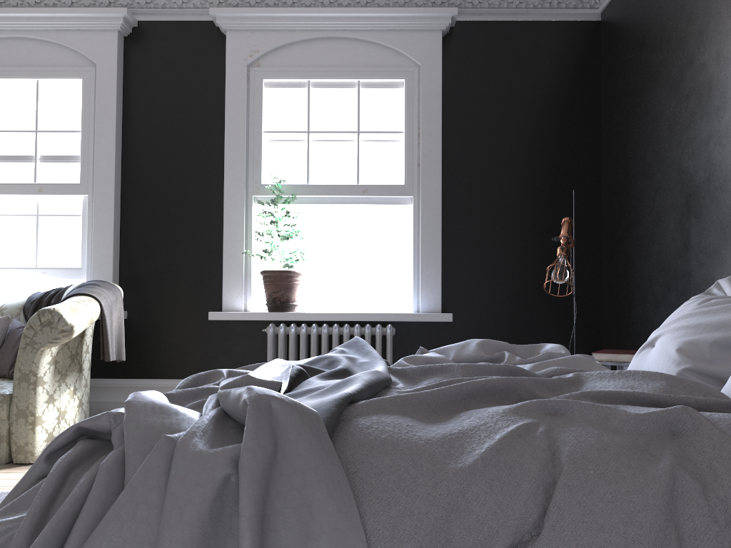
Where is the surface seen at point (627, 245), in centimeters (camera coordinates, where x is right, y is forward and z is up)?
(203, 489, 32)

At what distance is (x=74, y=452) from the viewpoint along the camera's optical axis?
1.41m

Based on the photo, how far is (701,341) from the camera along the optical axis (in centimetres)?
241

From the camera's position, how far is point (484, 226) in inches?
215

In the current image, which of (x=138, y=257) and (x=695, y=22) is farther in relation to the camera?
(x=138, y=257)

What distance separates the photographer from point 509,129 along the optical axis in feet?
18.0

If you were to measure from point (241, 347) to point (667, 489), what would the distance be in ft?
14.7

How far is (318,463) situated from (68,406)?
11.3ft

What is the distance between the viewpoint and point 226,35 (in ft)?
17.7

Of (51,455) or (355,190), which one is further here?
(355,190)

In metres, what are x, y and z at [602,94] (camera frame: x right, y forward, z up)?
(2.04, 5.46, 1.66)

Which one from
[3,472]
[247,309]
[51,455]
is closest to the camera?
[51,455]

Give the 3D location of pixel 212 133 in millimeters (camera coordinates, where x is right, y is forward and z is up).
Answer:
(-1335, 5517, 1339)

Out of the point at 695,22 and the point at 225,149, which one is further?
the point at 225,149

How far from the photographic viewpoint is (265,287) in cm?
522

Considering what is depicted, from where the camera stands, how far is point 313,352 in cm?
505

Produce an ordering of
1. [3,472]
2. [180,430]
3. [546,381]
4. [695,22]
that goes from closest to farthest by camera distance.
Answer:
[180,430] → [546,381] → [3,472] → [695,22]

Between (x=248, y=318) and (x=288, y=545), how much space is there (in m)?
4.06

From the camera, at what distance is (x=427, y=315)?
202 inches

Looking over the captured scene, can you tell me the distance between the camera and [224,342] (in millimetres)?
5451

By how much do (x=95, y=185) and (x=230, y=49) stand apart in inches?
64.3

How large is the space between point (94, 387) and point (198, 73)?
9.40 feet

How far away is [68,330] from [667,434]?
3.39 metres
